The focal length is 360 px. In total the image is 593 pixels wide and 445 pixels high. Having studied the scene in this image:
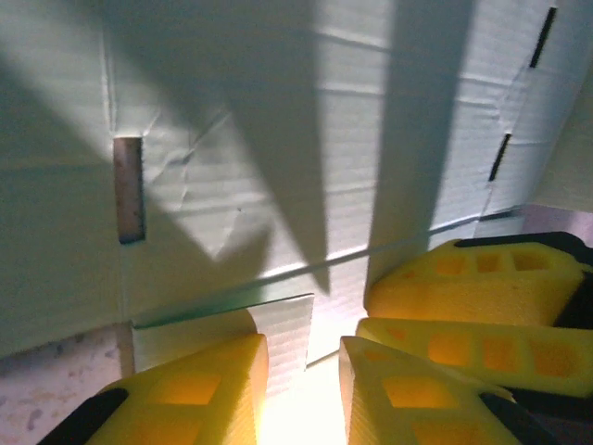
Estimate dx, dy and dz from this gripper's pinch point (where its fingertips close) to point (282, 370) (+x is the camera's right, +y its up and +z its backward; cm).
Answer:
(-0.6, -1.4, -2.3)

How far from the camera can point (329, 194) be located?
0.329 feet

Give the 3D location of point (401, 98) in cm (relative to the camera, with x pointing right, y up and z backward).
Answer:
(3.0, 3.5, -10.4)

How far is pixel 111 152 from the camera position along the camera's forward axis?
0.063m

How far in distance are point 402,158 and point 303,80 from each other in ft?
0.157

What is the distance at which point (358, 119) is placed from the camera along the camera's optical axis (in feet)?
0.315

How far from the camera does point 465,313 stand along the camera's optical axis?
0.121 metres

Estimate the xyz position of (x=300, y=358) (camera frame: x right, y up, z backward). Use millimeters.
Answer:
(1, -46, -120)

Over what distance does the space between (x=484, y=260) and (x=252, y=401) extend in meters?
0.092

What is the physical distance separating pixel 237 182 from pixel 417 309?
82mm

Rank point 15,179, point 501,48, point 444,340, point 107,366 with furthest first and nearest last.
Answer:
point 501,48
point 444,340
point 107,366
point 15,179

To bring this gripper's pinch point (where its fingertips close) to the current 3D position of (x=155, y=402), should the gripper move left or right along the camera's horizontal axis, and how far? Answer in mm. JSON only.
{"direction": "left", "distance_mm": 25}

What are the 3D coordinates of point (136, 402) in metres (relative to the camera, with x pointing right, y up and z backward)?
(-0.027, -0.030, -0.060)

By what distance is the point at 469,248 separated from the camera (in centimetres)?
12.8

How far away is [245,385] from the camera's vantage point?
66 mm

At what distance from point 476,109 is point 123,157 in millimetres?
121

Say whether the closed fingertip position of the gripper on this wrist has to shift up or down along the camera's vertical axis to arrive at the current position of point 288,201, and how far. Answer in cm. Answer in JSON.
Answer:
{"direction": "up", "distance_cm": 3.9}

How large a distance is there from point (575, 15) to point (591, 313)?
125 millimetres

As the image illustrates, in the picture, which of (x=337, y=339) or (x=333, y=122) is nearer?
(x=333, y=122)

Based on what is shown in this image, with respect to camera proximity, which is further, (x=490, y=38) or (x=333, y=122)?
(x=490, y=38)

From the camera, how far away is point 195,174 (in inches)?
2.91

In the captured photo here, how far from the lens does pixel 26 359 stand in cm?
6.7

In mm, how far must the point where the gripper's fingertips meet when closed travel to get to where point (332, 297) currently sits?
30

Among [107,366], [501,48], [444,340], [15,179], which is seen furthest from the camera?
[501,48]

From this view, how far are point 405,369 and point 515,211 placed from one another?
0.531 feet

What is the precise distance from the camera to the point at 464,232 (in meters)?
0.164
